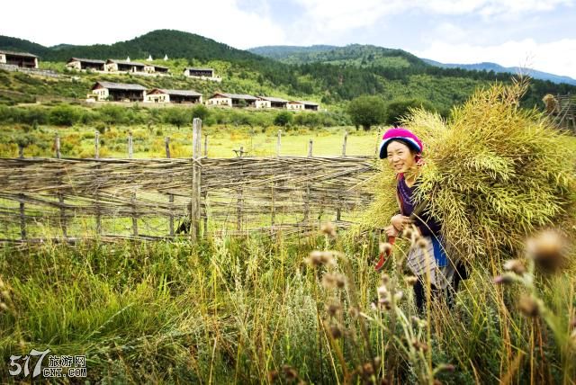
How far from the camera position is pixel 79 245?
12.3 ft

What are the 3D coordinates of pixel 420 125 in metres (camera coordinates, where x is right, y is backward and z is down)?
(0.82, -2.14, -0.42)

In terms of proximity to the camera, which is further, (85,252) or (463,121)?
(85,252)

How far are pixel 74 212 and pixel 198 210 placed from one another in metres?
1.56

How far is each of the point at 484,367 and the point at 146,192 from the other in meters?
4.18

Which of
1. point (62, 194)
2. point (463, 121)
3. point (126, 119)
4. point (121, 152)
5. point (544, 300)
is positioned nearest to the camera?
point (544, 300)

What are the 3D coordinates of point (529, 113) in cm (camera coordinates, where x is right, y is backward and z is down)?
(130, -186, -42)

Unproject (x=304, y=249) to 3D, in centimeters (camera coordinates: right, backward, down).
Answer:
(16, -339, 56)

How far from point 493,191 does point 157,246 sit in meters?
3.47

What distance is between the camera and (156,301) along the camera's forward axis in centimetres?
238

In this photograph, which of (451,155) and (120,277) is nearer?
(451,155)

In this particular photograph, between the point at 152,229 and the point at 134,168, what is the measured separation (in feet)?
3.37

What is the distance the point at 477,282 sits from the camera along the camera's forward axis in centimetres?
204

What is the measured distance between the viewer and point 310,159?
5.05 meters

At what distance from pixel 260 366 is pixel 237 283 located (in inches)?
13.7

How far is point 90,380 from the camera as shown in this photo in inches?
75.3

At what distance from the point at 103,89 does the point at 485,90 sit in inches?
2850

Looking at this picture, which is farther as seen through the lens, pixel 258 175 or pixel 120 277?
pixel 258 175

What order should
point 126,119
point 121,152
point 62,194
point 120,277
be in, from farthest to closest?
point 126,119 → point 121,152 → point 62,194 → point 120,277

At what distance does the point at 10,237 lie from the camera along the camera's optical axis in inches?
174

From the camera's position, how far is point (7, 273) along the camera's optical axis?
2947 millimetres

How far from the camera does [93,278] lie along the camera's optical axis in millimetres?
2717

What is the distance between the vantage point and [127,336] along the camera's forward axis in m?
2.05
